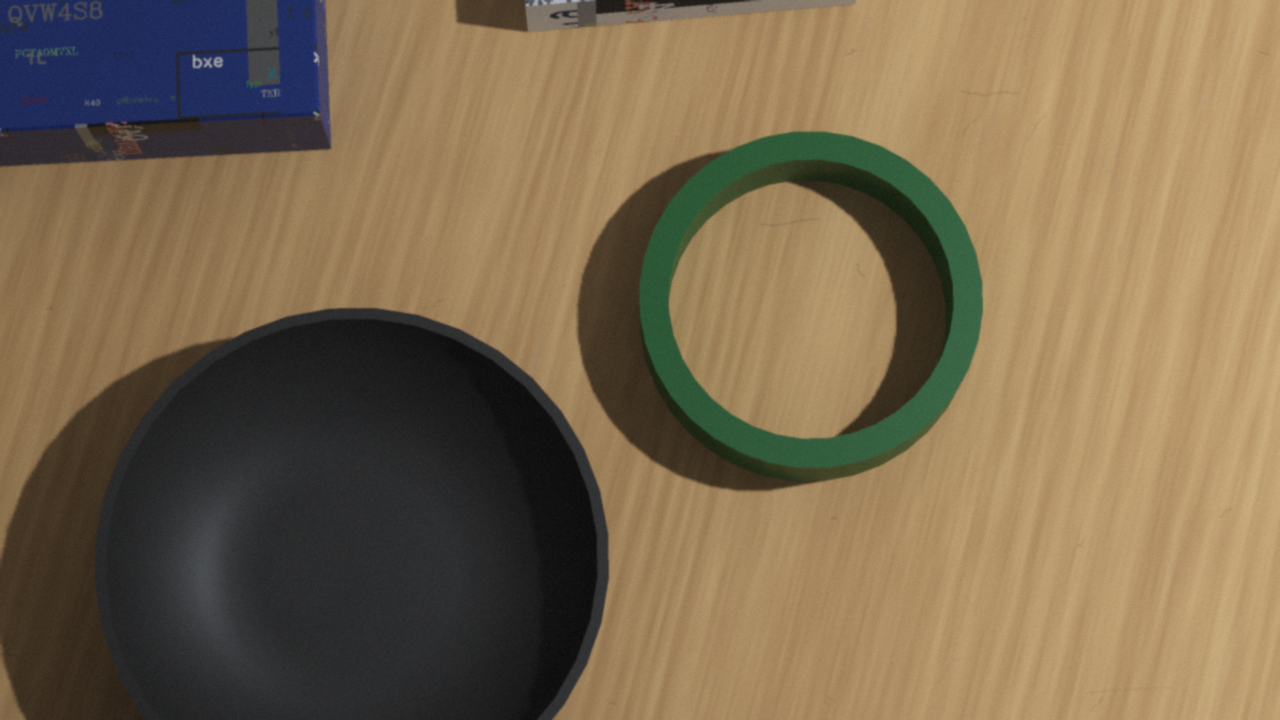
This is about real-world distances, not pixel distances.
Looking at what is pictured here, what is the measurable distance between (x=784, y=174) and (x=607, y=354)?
6.9 cm

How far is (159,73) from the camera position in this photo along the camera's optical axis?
0.939 m

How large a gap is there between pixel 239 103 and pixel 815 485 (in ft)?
0.608

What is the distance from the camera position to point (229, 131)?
0.949 metres

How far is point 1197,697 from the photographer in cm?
94.7

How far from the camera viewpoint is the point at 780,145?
0.950 meters

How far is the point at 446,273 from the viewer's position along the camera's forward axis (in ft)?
3.177

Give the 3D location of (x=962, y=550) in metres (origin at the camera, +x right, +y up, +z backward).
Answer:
(0.087, -0.051, -0.955)

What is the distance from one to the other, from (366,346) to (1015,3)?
0.673ft

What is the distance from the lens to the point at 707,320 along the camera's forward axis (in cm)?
96.6

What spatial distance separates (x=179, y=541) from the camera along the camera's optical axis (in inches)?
37.15

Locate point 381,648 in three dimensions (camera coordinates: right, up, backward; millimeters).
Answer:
(-69, -77, -945)

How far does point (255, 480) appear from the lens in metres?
0.953

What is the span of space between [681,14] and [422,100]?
0.075m

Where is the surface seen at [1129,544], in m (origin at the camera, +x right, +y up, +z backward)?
(0.132, -0.050, -0.955)

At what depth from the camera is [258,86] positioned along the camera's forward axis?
938 mm

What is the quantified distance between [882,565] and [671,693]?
0.218 ft

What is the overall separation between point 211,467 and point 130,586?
0.040m
